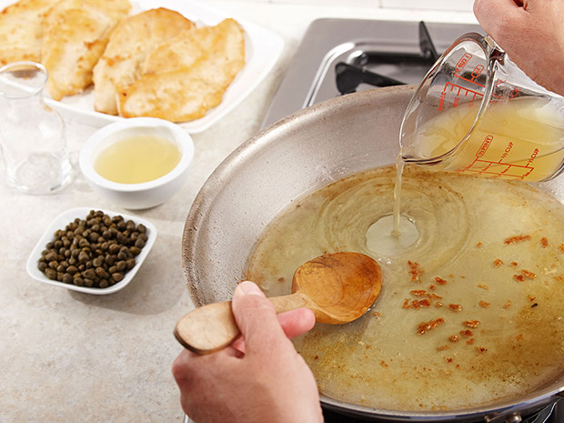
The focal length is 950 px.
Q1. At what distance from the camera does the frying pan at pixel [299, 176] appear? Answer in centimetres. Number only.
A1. 74.5

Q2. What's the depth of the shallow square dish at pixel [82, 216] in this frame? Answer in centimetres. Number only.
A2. 75.4

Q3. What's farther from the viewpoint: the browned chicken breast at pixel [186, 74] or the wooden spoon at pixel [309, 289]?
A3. browned chicken breast

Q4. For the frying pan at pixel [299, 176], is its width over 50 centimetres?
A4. No

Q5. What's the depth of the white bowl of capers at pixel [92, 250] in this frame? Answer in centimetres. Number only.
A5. 71.8

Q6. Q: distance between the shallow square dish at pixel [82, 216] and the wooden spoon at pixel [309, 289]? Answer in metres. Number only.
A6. 0.214

